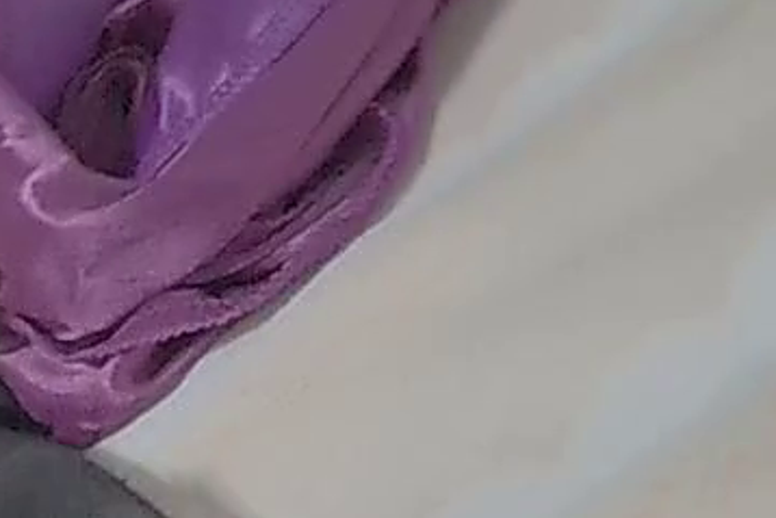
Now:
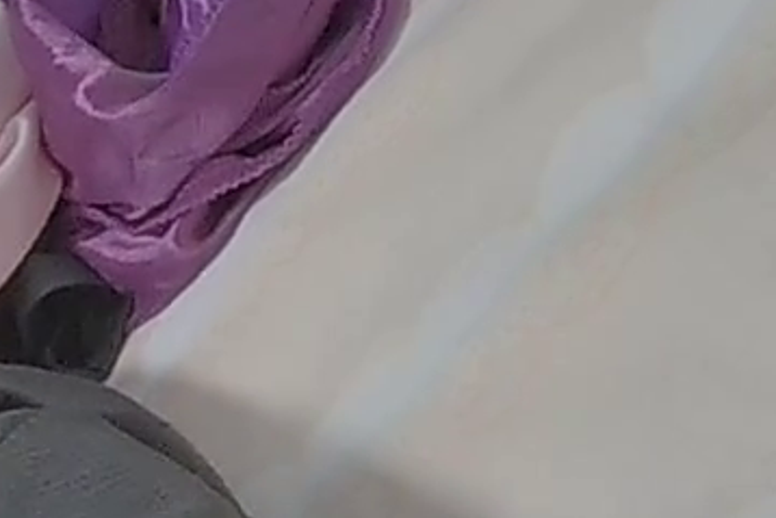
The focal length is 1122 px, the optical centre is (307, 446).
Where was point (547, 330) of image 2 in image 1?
out of view
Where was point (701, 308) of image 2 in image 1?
out of view
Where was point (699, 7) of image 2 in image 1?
out of view
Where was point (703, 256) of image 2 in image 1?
out of view
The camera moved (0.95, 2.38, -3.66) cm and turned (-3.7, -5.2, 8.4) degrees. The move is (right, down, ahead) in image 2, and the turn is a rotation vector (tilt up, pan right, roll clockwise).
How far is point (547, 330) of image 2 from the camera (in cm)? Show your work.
In image 1: out of view, so can't triangulate
Depth ≈ 16.2 cm
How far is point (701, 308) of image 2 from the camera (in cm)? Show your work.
In image 1: out of view, so can't triangulate
Depth ≈ 14.2 cm
